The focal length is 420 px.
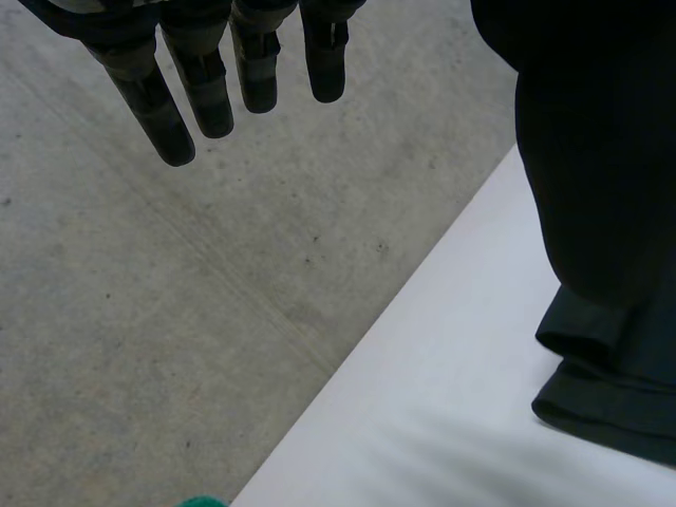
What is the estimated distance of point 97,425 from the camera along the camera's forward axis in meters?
0.528

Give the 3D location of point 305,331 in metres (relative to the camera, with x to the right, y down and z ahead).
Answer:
(-0.052, 0.116, 0.649)

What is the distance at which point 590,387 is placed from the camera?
0.272 metres

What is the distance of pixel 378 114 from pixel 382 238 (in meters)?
0.234

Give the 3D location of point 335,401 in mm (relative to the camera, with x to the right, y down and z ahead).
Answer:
(-5, 198, 567)

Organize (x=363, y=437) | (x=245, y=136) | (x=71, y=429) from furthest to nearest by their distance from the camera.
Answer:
(x=245, y=136) > (x=71, y=429) > (x=363, y=437)

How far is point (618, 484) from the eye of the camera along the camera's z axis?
0.218m

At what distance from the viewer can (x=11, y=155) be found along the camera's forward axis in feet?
1.767

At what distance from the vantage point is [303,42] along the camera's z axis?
751 mm

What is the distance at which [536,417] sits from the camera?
0.288 meters

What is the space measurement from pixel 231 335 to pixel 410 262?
330 mm

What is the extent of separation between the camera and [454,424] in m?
0.344

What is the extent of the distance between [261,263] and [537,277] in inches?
15.32

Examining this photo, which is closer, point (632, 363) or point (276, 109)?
point (632, 363)

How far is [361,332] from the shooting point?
0.683 meters

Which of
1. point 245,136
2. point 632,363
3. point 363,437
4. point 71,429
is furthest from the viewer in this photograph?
point 245,136

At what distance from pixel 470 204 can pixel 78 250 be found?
2.153 ft

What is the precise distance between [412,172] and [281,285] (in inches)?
12.93

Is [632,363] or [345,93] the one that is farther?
[345,93]

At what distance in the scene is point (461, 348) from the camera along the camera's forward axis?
0.426m

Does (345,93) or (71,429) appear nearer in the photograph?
(71,429)

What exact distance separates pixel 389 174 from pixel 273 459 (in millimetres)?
502

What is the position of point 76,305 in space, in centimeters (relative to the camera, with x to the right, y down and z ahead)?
(-34.4, 6.4, 54.0)
